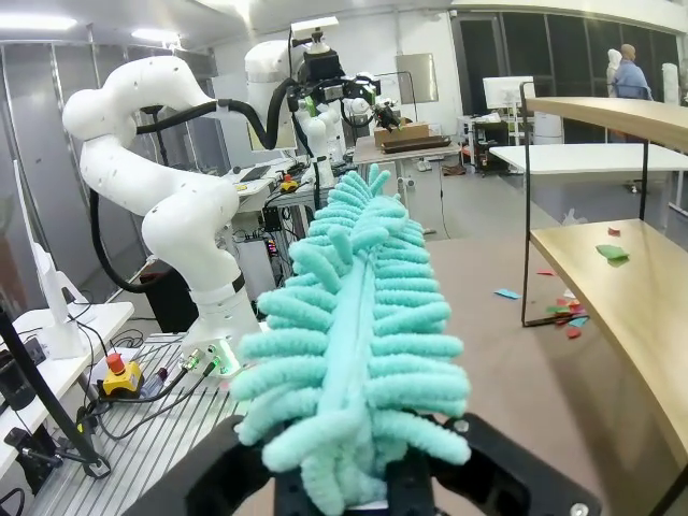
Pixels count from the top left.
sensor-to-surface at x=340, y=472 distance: 0.08m
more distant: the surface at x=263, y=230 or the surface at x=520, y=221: the surface at x=520, y=221
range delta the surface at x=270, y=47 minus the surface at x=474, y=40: -4.61m
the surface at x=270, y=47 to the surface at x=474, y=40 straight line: 6.10m
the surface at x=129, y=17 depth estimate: 2.90m
